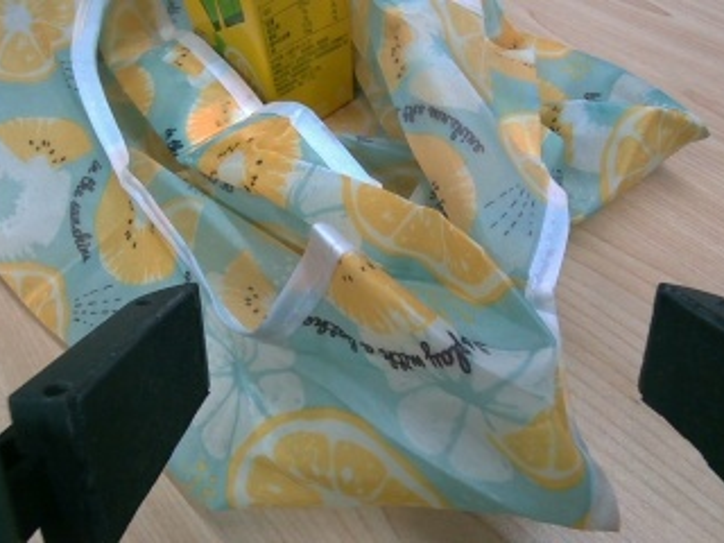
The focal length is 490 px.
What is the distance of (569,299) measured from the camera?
0.171m

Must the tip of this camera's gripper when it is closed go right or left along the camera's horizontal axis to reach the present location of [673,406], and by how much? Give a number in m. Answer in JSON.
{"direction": "right", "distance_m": 0.043}

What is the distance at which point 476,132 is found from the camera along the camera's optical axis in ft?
0.444

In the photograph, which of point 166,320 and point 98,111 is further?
point 98,111

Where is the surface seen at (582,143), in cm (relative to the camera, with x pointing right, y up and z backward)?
(8.2, 4.7, -17.9)

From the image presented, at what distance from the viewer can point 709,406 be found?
76mm

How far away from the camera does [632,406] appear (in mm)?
151

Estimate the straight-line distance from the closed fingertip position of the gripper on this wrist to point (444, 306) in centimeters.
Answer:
0.6

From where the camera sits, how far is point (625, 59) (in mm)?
237

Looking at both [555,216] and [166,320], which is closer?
[166,320]

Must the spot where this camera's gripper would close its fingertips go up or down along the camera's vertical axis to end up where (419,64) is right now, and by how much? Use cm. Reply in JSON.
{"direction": "up", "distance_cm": 6.9}

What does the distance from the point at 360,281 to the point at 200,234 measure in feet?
0.236

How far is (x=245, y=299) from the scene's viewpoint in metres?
0.138

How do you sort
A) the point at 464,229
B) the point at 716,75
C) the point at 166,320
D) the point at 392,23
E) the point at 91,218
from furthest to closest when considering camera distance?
1. the point at 716,75
2. the point at 91,218
3. the point at 392,23
4. the point at 464,229
5. the point at 166,320

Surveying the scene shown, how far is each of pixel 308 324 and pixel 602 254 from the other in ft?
0.400

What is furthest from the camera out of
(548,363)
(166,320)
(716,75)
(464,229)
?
(716,75)

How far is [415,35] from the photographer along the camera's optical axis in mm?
145

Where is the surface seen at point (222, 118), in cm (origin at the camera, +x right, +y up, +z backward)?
(-4.9, 5.4, -17.7)

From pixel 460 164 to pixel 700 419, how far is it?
8.2 cm

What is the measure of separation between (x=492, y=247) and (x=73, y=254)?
0.464 ft

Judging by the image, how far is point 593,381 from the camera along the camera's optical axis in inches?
6.13

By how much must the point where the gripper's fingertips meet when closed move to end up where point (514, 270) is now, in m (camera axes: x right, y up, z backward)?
(0.025, 0.009, -0.010)

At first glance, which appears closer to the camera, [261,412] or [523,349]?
[523,349]

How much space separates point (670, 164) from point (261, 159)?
172 millimetres

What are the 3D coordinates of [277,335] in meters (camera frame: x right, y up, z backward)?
(-0.021, -0.016, -0.125)

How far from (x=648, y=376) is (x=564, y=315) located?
0.078m

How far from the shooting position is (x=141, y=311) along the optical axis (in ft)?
0.265
